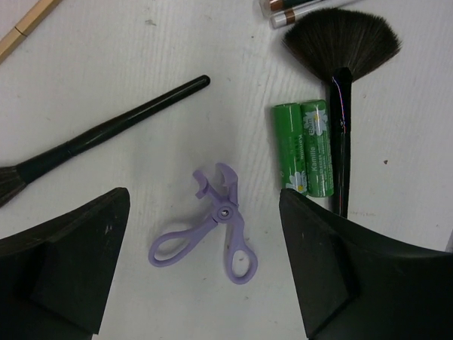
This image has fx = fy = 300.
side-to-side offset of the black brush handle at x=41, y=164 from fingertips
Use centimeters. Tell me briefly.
11.0 centimeters to the left to line up with the black brush handle at x=41, y=164.
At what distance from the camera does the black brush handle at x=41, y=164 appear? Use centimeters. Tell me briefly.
I'd estimate 19.5 centimeters.
